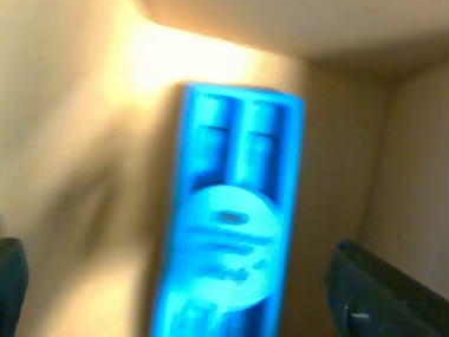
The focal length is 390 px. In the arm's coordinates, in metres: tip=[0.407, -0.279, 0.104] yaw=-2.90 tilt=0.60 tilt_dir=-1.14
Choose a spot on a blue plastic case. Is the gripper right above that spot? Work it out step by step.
Blue plastic case: at (242, 122)
Where the gripper would land: (193, 224)
Offset right in the image ≈ 0.023 m
Offset up in the image ≈ 0.047 m
Image right, in the arm's axes = (cos(yaw), sin(yaw)) = (cos(-2.90), sin(-2.90)) = (-0.971, -0.239)
Image up, in the arm's axes = (-sin(yaw), cos(yaw)) = (0.239, -0.971)
Move = offset right · image right + offset up · image up = 0.023 · (-0.971, -0.239) + 0.047 · (0.239, -0.971) = (-0.011, -0.051) m
Target = tip + move = (0.407, -0.279) + (-0.011, -0.051) = (0.396, -0.330) m
Length of the move = √((-0.011)² + (-0.051)²) = 0.052 m
Lined up (within 0.02 m)? 0.052 ≥ 0.02, so no
